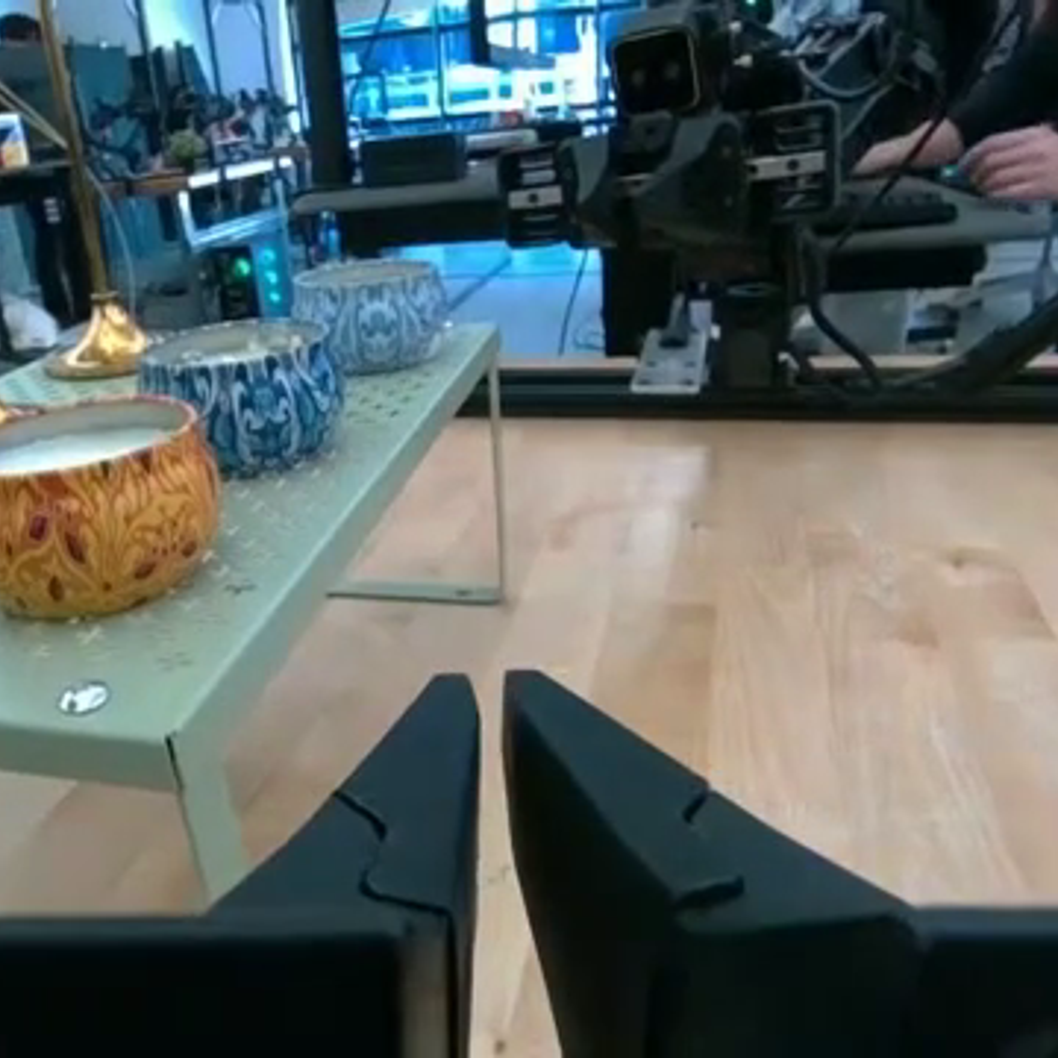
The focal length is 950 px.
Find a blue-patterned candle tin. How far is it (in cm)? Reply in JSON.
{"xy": [371, 298], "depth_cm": 35.6}
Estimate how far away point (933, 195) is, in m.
0.962
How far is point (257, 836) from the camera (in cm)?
33.8
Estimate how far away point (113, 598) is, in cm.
20.2
